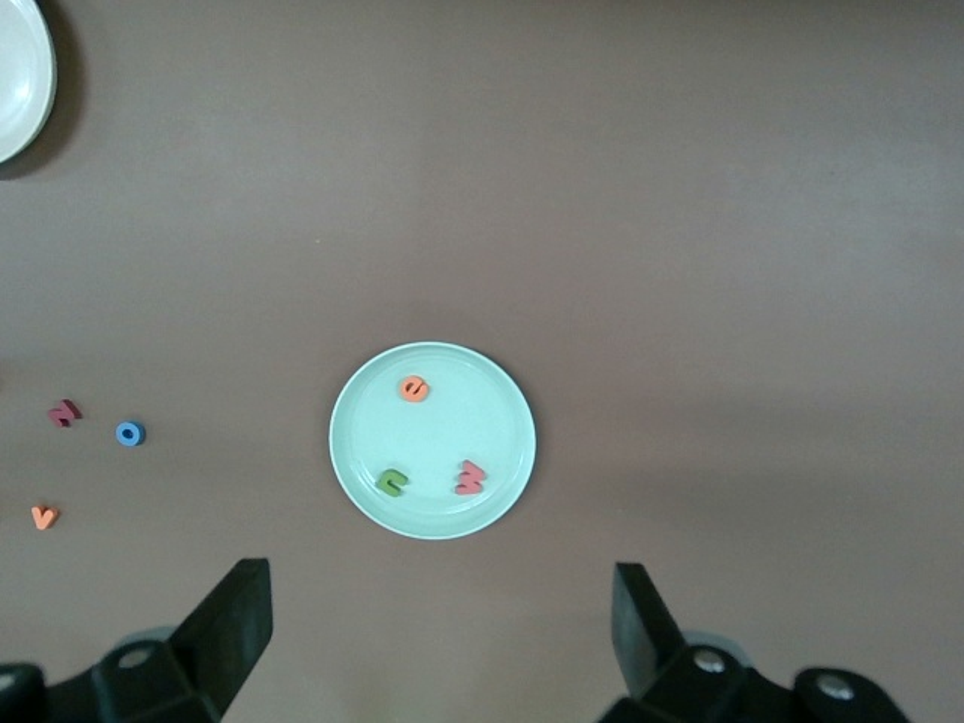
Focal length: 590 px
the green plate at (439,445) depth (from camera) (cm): 58
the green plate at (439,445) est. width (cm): 20
